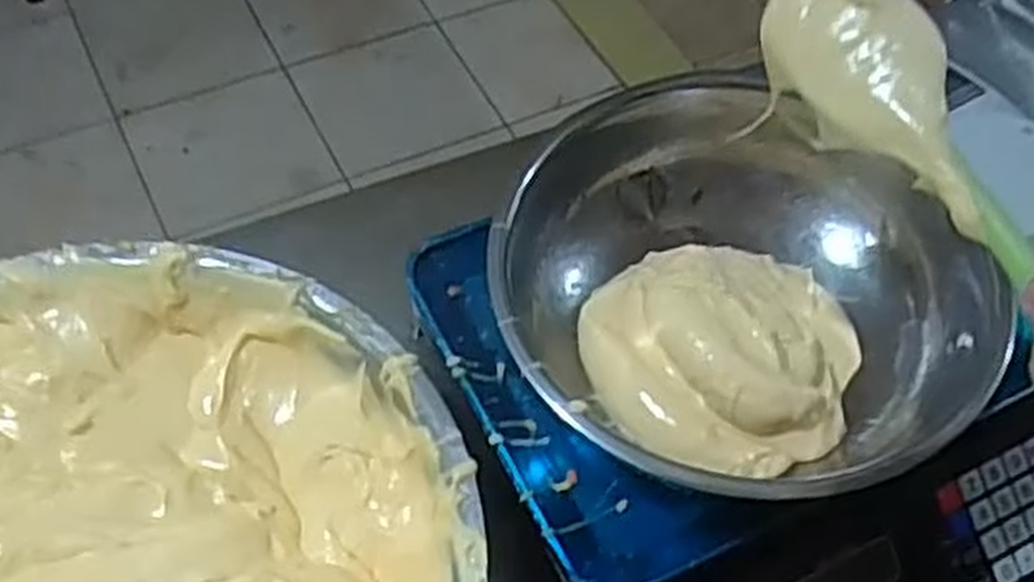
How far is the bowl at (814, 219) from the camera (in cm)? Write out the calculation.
Opposite edges: (529, 165), (954, 440)
Actual size ≈ 27.8 cm
Size in the image = √((954 - 529)² + (440 - 165)²) = 506 px
Focal length ≈ 1050 px
Distance from the camera = focal length × actual size / size in the image = 1050 × 27.8 / 506 = 57.7 cm
